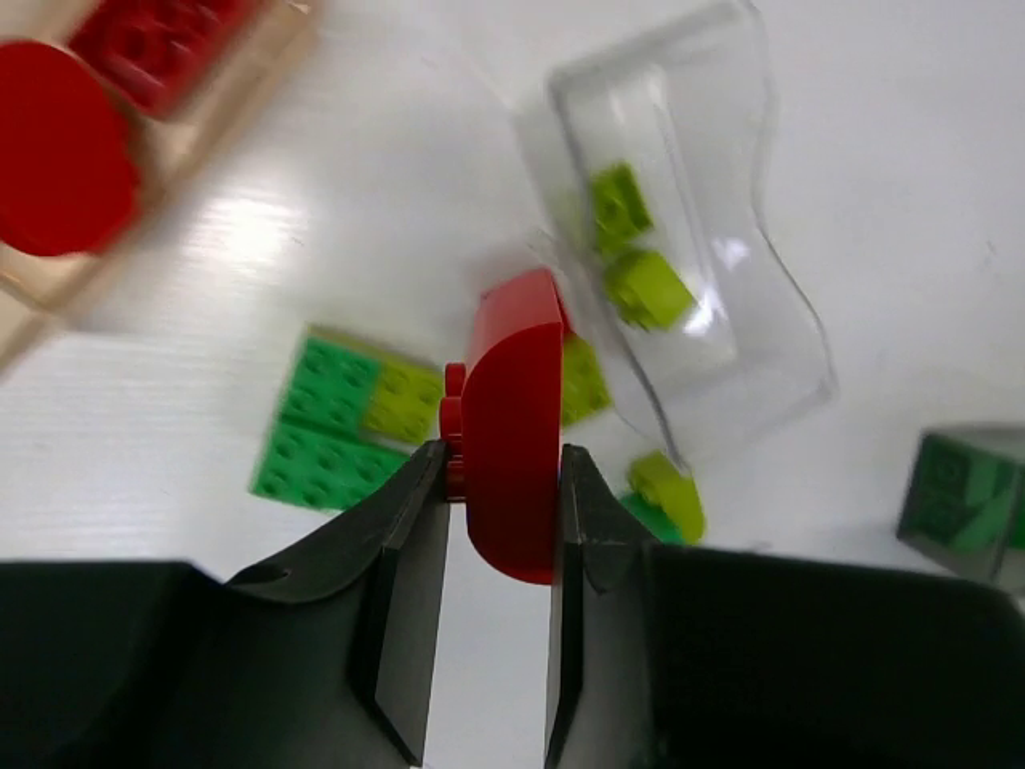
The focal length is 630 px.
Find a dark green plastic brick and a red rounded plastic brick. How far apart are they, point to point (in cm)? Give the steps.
Dark green plastic brick: at (332, 385), depth ≈ 24.5 cm
Red rounded plastic brick: at (69, 177), depth ≈ 19.7 cm
Difference across the image ≈ 9.6 cm
Depth difference = 24.5 − 19.7 = 4.8 cm
Straight-line distance = √(difference across the image² + depth difference²) = √(9.6² + 4.8²) = 10.7 cm
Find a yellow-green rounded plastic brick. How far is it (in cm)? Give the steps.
Position in the image: (646, 289)
Edges: (621, 258), (671, 326)
Size in pixels = √((671 − 621)² + (326 − 258)²) = 84 px
True size ≈ 3.7 cm
Distance from the camera = focal length × true size ÷ size in pixels = 630 × 3.7 ÷ 84 = 27.8 cm
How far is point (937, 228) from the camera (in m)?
0.34
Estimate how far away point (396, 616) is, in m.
0.09
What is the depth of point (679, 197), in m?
0.29
